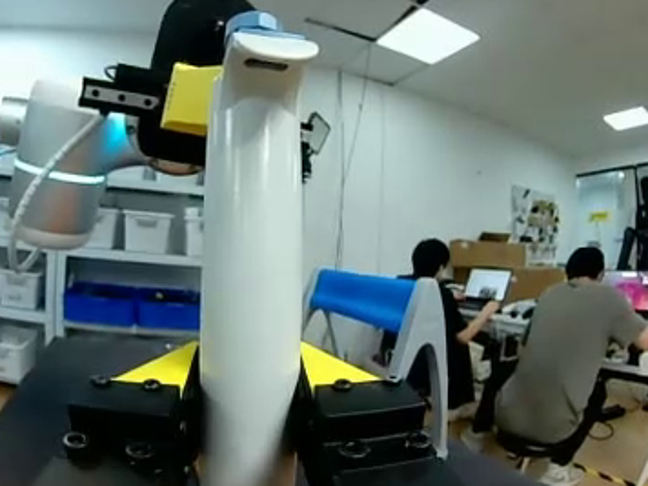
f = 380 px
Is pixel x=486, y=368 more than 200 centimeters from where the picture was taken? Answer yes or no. yes
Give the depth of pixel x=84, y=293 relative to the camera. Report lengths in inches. Depth: 79.7 inches.
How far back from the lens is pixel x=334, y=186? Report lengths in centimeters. Looks like 313.2 centimeters.
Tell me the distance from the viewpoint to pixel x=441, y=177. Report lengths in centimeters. It's roughly 370.1 centimeters from the lens.
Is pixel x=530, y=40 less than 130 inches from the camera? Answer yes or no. yes
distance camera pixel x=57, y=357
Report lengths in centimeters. I'd say 69.5 centimeters.
